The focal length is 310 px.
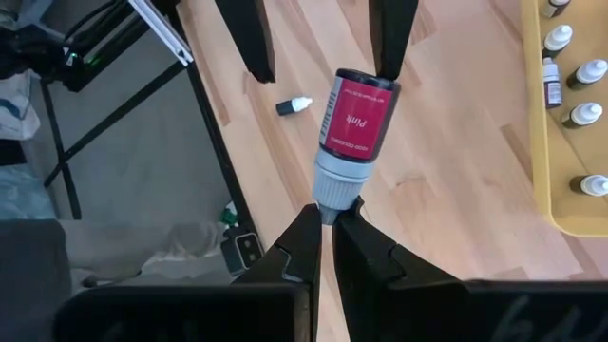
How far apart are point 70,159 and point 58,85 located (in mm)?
551

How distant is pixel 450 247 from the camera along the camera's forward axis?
33.3 cm

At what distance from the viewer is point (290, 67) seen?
16.69 inches

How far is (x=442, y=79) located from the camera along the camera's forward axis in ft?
1.13

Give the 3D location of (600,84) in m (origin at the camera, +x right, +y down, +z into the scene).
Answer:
(0.284, -0.080, 0.289)

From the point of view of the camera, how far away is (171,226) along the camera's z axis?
1114 mm

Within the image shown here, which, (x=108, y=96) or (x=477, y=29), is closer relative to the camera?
(x=477, y=29)

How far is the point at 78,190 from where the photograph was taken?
1.94 metres

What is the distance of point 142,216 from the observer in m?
1.69

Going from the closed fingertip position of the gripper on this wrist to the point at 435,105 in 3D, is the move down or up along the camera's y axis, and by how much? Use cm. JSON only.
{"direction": "up", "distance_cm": 8.9}

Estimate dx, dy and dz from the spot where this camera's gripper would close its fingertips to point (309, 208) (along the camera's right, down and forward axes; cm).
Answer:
(-0.8, -0.5, -0.6)

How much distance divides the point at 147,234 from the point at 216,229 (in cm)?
35.9

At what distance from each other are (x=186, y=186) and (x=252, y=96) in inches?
49.45

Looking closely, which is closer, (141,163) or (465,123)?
(465,123)

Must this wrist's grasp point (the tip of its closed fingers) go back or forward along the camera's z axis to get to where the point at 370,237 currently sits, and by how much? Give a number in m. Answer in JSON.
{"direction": "back", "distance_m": 0.029}

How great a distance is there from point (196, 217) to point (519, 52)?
58.26 inches

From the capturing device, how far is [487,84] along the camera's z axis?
1.073 ft

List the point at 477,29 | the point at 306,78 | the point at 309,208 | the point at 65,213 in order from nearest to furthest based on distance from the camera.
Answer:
the point at 309,208
the point at 477,29
the point at 306,78
the point at 65,213

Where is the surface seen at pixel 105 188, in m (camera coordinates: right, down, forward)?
(-1.175, 0.121, 1.832)

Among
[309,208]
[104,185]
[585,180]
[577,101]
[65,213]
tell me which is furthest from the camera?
[65,213]

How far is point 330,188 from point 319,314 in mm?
347

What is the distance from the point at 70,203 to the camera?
195.9 cm

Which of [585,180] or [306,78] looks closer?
[585,180]

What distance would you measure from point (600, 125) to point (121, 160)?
6.605 feet

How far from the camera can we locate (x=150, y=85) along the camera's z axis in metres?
1.72

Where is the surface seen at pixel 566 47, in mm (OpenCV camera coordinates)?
(262, -120, 301)

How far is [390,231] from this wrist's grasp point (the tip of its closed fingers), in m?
0.27
